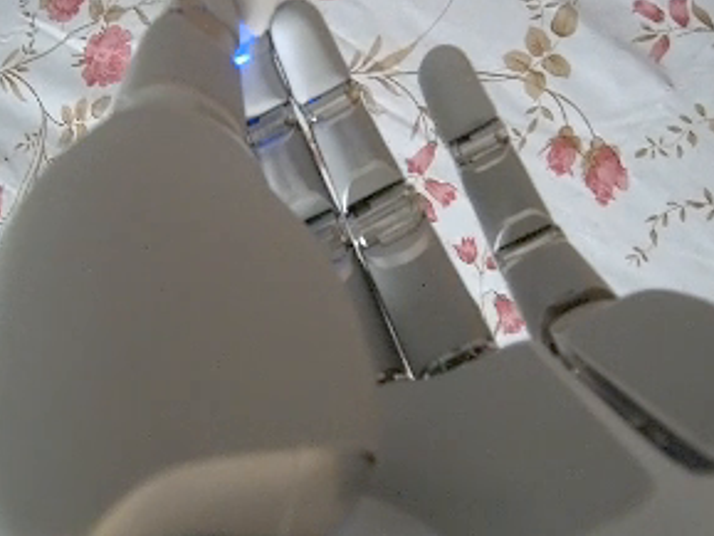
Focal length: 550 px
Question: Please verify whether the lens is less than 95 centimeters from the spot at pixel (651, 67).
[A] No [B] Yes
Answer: B

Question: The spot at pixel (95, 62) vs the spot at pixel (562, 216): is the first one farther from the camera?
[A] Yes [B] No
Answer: A

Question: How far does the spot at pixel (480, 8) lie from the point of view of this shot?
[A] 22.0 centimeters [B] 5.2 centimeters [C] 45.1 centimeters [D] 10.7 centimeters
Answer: C

